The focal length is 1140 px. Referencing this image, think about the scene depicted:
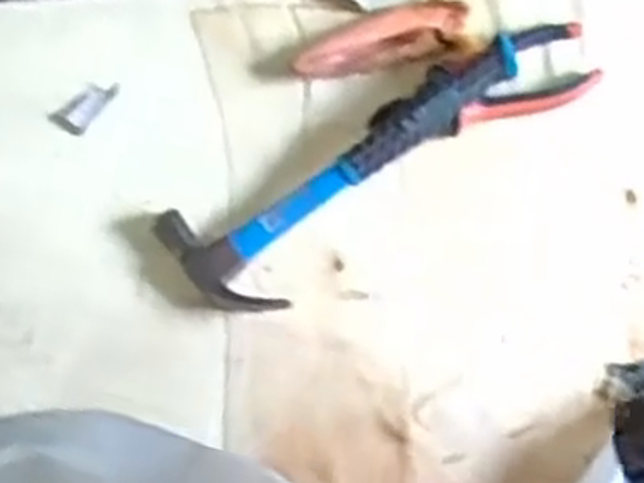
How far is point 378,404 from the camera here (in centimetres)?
74.7

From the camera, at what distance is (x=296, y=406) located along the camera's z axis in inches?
30.33

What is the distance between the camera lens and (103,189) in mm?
799

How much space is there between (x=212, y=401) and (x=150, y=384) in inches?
1.70

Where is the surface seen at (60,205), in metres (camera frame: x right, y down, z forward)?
(-0.180, -0.025, 0.792)

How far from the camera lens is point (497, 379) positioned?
2.502ft

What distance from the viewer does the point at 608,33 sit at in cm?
83.5

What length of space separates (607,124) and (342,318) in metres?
0.235

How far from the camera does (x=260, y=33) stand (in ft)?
2.727

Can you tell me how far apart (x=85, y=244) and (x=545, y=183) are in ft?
1.061

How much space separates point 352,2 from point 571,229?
23.0 centimetres

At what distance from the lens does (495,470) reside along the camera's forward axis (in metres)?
0.734

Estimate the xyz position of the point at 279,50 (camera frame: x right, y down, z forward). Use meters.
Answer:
(-0.031, -0.138, 0.827)

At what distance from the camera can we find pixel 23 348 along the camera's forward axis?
76.9cm

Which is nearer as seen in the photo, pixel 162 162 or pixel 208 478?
pixel 208 478

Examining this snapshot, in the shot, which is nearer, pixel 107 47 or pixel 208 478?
pixel 208 478

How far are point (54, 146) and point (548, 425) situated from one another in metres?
0.385

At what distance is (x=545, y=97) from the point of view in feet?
2.651

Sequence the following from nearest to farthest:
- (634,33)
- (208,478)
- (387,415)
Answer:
(208,478) → (387,415) → (634,33)

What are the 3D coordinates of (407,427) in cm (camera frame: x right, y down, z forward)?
(5.6, 12.1, 74.7)

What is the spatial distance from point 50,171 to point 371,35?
9.67 inches

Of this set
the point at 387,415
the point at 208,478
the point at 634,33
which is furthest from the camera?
the point at 634,33

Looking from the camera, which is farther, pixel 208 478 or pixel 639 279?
pixel 639 279
